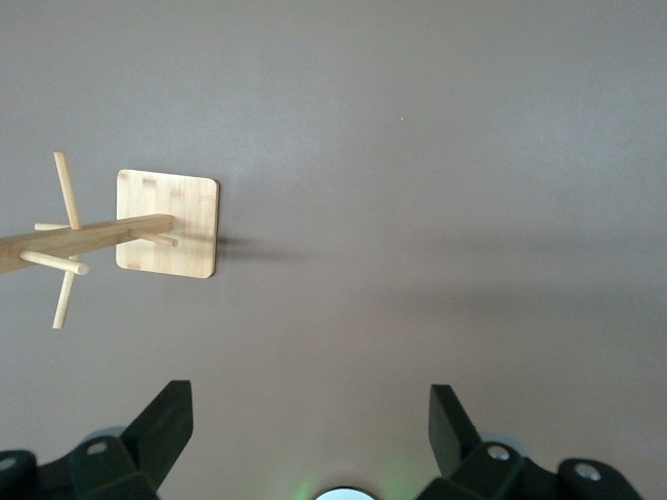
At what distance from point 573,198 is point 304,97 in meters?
0.44

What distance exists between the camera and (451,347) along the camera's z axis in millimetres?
660

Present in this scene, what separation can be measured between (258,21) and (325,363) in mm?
542

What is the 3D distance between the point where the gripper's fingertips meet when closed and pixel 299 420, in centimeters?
58.0

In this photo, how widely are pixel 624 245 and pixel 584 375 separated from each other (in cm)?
22.0

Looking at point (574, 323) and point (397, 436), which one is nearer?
point (574, 323)

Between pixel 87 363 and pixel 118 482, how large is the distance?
0.74m

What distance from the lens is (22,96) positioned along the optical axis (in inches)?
24.76

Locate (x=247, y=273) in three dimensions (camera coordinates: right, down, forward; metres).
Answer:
(-0.145, 0.031, 0.658)

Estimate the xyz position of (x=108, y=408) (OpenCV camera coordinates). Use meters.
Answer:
(-0.405, 0.275, 0.712)

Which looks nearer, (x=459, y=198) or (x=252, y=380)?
(x=459, y=198)

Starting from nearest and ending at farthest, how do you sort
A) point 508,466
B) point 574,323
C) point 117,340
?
point 508,466 < point 574,323 < point 117,340

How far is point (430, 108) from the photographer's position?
0.60 meters

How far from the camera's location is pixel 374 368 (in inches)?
26.48

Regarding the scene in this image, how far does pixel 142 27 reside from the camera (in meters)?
0.60

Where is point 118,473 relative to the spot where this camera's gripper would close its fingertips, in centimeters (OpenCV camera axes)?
(-4.1, -1.0, -6.9)

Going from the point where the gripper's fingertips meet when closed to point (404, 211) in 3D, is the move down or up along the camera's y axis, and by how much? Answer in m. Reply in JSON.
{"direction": "up", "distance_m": 0.128}

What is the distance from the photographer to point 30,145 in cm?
64.1

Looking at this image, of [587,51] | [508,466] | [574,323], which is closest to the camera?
[508,466]

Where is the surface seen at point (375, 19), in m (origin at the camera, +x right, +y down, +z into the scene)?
(0.057, -0.343, 0.584)

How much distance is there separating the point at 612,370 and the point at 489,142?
16.65 inches

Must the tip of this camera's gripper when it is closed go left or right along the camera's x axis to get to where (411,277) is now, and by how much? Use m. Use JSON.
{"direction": "right", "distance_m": 0.129}

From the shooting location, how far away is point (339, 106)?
0.61 m

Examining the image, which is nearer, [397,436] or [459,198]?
[459,198]

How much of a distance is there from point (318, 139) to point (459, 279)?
0.31m

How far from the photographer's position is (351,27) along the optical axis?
0.59 meters

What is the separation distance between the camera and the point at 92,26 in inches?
23.87
